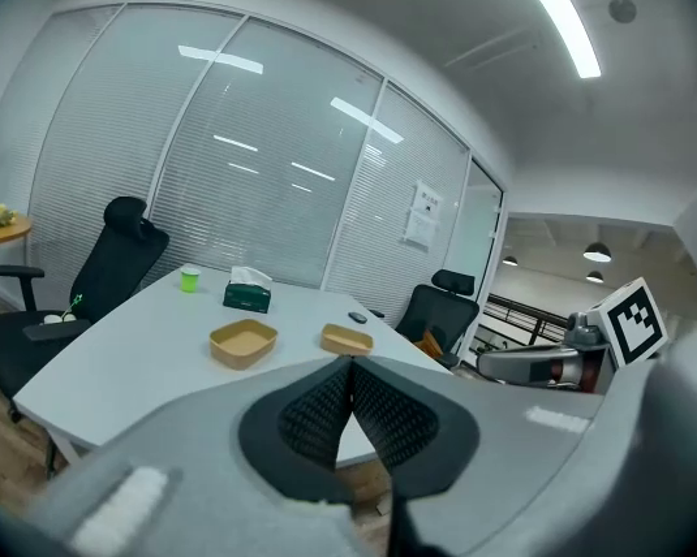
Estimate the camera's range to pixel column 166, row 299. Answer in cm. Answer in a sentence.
That's 48.4 cm.
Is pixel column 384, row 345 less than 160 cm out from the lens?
Yep.
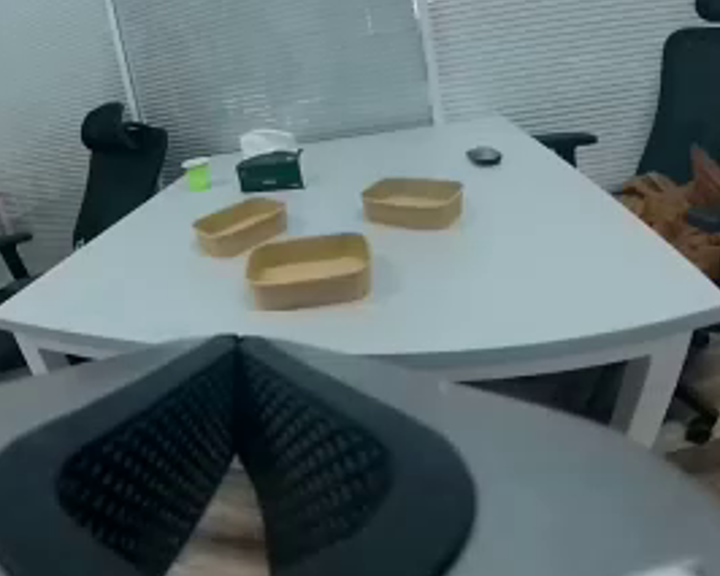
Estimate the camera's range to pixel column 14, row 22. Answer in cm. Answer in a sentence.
That's 105.6 cm.
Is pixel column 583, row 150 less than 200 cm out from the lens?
Yep.
